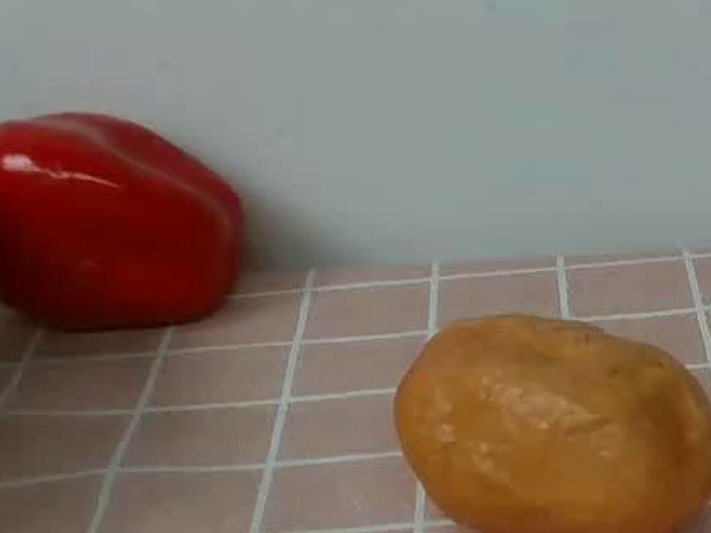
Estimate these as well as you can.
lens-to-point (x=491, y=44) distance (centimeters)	51.5
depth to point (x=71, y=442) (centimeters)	46.8
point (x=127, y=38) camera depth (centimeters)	53.3
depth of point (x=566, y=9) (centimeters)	50.5
